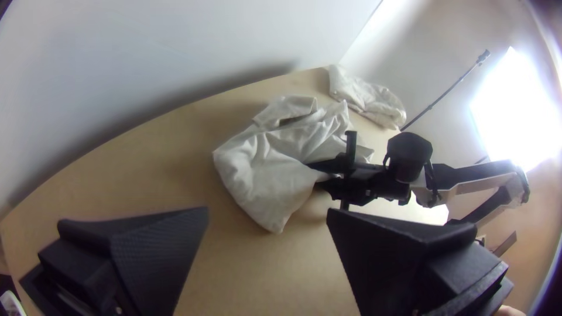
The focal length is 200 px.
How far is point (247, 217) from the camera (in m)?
0.328
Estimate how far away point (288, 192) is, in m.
0.341
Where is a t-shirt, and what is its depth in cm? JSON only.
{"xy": [270, 164], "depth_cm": 35.6}
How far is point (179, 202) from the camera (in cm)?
30.2
